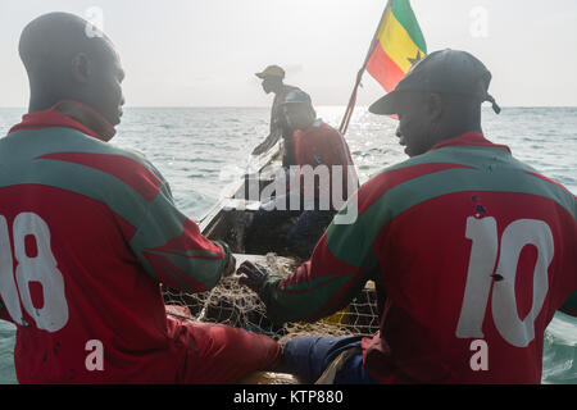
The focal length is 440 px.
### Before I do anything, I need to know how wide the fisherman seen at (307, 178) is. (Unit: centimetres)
Close to 39.6 cm.

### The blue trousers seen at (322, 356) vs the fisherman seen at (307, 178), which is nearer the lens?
The blue trousers, I think.

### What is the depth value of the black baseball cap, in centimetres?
Depth: 96.5 cm.

